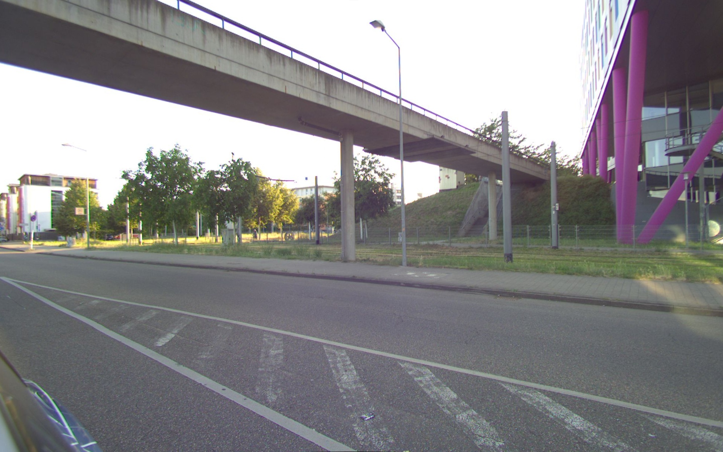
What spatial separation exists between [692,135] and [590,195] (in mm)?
7859

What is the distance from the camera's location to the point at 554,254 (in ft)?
67.9

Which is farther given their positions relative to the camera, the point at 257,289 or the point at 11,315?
the point at 257,289

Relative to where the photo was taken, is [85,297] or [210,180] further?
[210,180]

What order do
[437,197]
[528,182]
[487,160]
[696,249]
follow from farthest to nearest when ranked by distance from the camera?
[437,197], [528,182], [487,160], [696,249]

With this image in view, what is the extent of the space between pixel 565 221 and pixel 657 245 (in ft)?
29.6

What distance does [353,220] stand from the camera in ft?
56.7

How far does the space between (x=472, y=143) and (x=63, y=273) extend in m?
22.4

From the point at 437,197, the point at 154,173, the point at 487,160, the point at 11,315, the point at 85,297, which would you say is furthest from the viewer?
the point at 437,197

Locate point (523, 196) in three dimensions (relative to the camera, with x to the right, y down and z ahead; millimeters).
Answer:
(16789, -2757, 37671)

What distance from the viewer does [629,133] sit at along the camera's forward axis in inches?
845

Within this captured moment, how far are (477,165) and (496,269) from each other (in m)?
17.1

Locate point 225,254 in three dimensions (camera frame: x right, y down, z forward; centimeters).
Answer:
(-747, 168, 2152)

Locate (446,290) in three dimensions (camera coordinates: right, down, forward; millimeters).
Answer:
(2365, 1672, 9809)

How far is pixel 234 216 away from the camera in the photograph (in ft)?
81.0

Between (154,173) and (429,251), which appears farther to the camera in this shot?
(154,173)

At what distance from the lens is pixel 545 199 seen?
35.4 metres

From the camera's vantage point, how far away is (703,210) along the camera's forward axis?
80.3 feet

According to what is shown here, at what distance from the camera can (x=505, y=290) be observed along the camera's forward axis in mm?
9063

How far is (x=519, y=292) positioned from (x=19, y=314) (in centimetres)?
1019

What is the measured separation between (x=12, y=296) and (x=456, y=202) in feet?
129

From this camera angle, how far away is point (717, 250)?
62.1ft

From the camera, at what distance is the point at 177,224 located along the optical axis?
28086 millimetres
